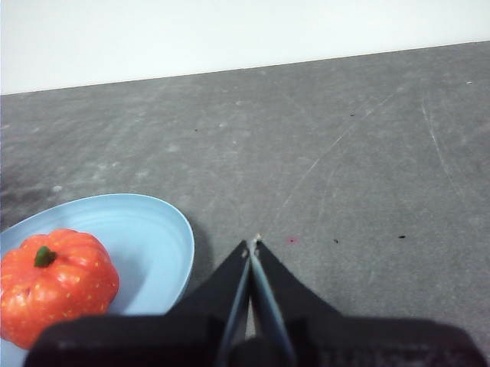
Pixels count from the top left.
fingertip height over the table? The tips are 11.4 cm up.
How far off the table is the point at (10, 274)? Its height is 5.7 cm.
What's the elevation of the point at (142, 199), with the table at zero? It's 2.2 cm up.
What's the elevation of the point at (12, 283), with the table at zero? It's 5.8 cm up.
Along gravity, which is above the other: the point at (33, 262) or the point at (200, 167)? The point at (33, 262) is higher.
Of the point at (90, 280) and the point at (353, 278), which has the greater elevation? It's the point at (90, 280).
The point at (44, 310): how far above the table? It's 4.9 cm up.
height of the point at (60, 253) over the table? Its height is 5.8 cm.
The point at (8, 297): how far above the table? It's 5.6 cm up.
